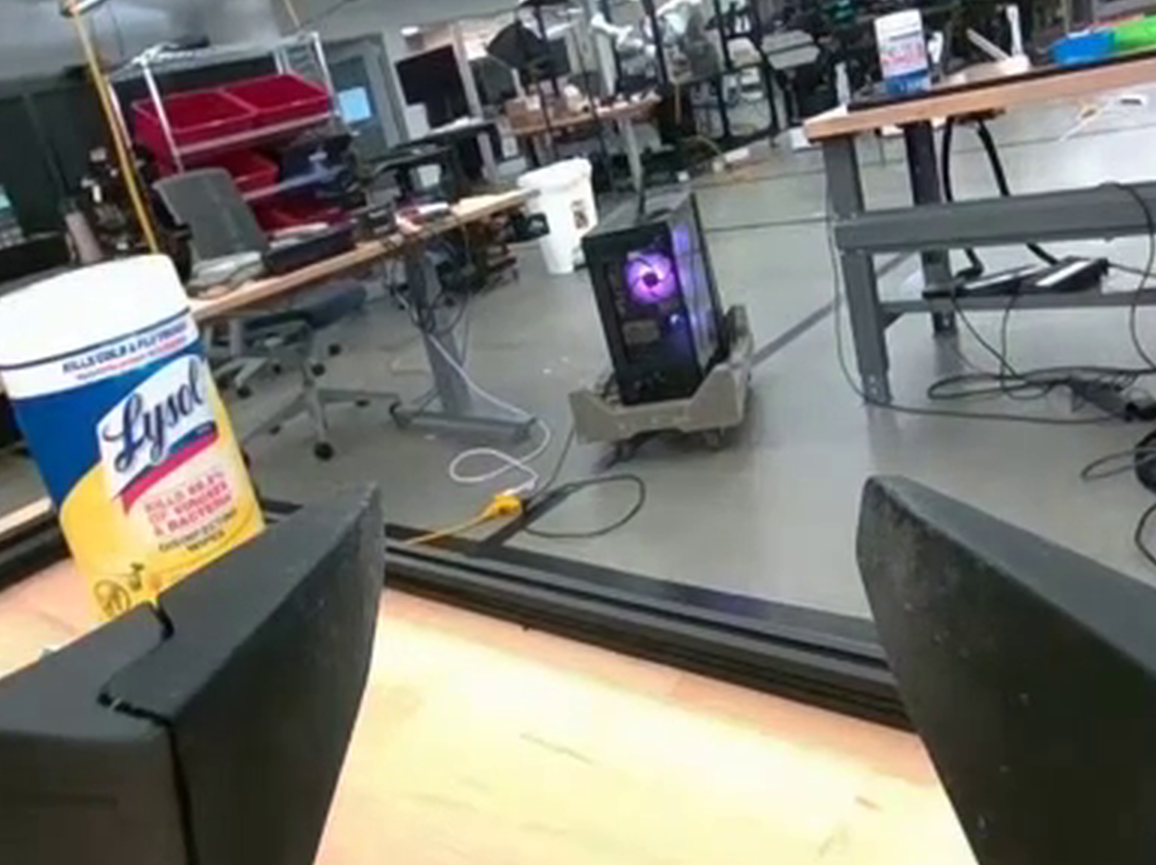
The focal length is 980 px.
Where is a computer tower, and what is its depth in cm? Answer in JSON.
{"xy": [650, 265], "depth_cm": 250.7}
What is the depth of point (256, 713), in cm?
7.0
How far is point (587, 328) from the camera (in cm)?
389.1
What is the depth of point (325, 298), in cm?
385.3
